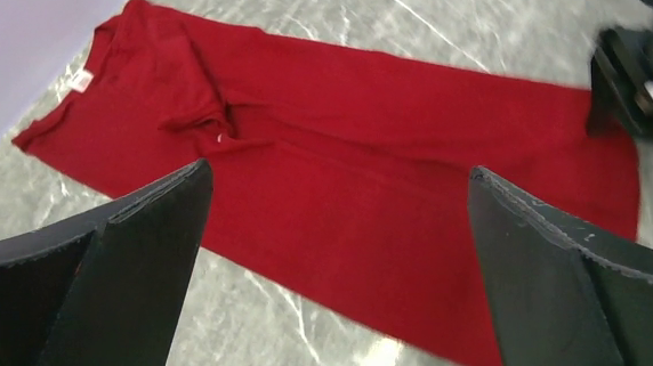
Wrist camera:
Ignoring left-right and up-down, how far ahead of the fingers along the tool axis is the red strip at column 369, row 131? A rough figure will do.
19 cm
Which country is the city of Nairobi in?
Nairobi is in Kenya.
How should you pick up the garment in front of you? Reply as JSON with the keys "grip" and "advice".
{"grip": "gentle pinch", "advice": "Pinch a fold or an edge of the cloth and lift slowly so it doesn't snag or bunch up."}
Is the red strip at column 369, row 131 to the gripper's left or to its right?
Right
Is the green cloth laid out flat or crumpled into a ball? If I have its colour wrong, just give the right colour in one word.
Red
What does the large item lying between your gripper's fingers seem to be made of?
It seems to be made of soft fabric.
